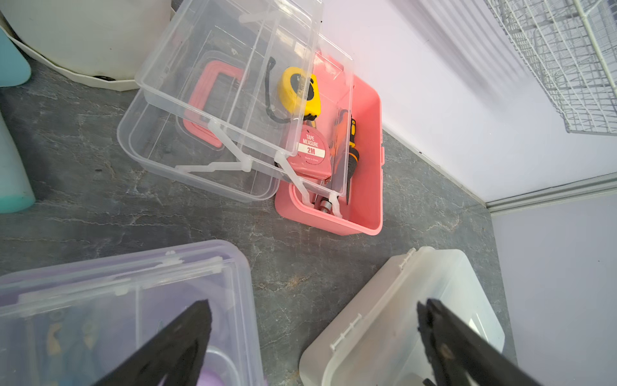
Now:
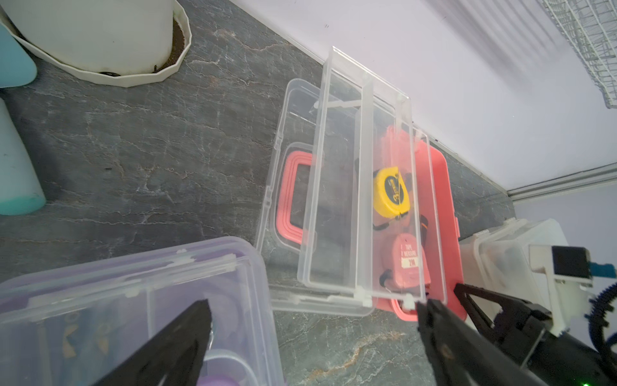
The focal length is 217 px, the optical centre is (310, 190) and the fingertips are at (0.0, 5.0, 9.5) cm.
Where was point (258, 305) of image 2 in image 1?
[242, 304]
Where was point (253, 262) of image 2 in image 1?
[238, 264]
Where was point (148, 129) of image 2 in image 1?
[140, 132]
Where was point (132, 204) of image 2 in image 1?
[122, 205]
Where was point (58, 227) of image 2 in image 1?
[46, 226]
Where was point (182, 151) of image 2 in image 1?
[173, 154]
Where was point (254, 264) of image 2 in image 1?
[239, 266]
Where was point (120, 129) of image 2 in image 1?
[113, 132]
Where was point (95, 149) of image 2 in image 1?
[86, 150]
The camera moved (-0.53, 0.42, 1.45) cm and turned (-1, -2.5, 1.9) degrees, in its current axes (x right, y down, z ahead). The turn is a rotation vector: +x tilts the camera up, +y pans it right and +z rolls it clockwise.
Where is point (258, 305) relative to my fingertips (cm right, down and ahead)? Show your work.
Same point in image 1: (242, 304)
Lens distortion: small
With the camera's turn undone = (242, 304) rotated by (1, 2.5, -1.9) degrees = (256, 300)
Disparity in y = 300 − 305 = -5 px, too small to triangulate
Depth by eye ≈ 17.4 cm
Right of the camera ≈ -4.2 cm
Down from the camera ≈ 8.7 cm
From the fingertips = (right, down, depth) − fingertips = (-4.2, 8.7, 17.4) − (0.0, 5.0, 9.5) = (-4.2, 3.7, 7.9) cm
Between the fingers? no
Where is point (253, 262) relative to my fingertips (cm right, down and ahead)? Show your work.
Same point in image 1: (238, 264)
Lens distortion: small
With the camera's turn undone = (238, 264) rotated by (1, 2.5, -1.9) degrees = (251, 261)
Disparity in x = 251 − 253 = -2 px, too small to triangulate
Depth by eye ≈ 18.3 cm
Right of the camera ≈ -4.9 cm
Down from the camera ≈ 5.7 cm
From the fingertips = (right, down, depth) − fingertips = (-4.9, 5.7, 18.3) − (0.0, 5.0, 9.5) = (-4.9, 0.7, 8.8) cm
Between the fingers? no
